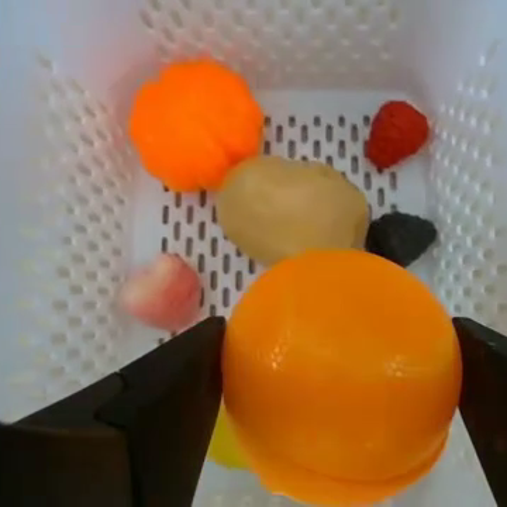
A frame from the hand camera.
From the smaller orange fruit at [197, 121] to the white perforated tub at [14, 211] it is 2.6 inches.
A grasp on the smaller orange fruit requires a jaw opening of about 2.0 inches.
